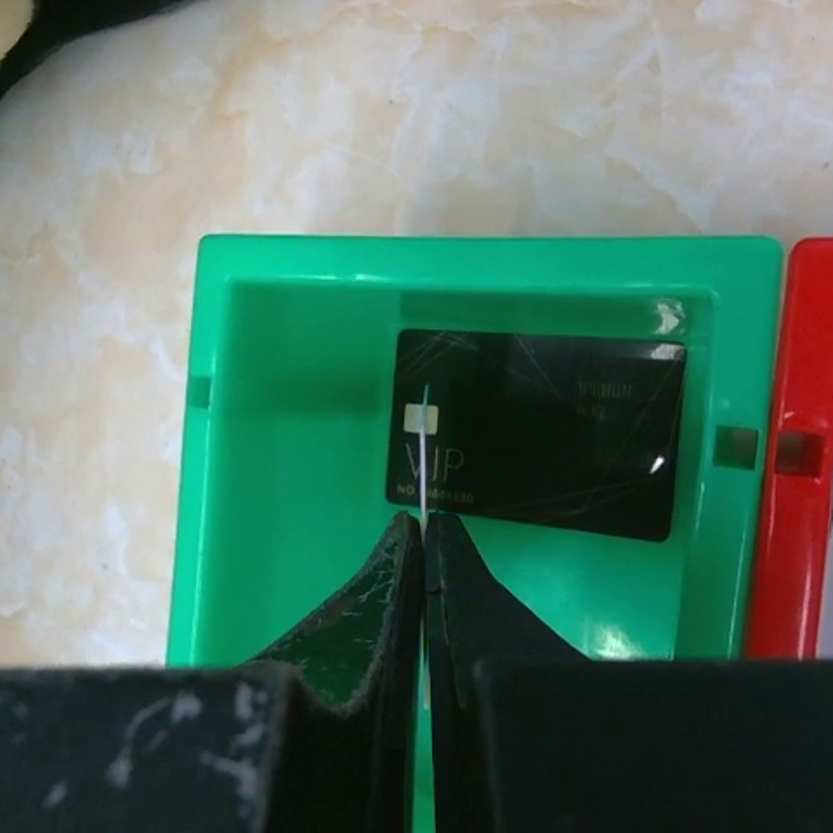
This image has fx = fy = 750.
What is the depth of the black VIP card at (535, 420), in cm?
21.1
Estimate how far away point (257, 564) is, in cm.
18.0
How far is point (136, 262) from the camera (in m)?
0.277
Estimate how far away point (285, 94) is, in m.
0.252
